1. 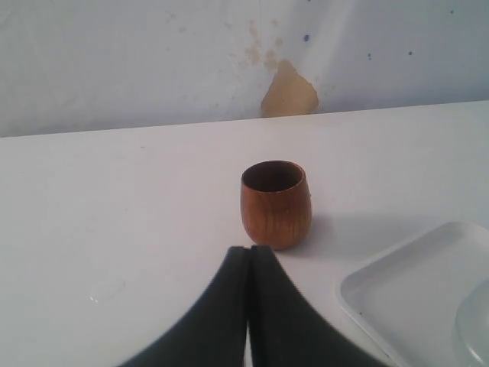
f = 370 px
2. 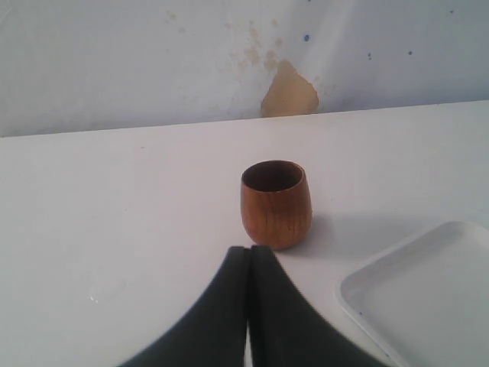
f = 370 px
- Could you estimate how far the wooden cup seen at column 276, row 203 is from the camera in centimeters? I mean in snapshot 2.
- 35.9 cm
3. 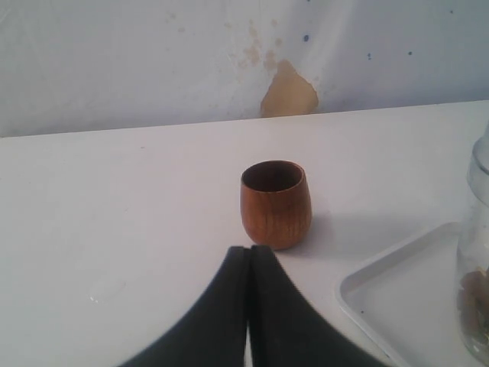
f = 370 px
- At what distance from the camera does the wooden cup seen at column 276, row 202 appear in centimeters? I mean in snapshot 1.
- 36.0 cm
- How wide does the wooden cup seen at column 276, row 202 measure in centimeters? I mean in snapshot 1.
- 7.1 cm
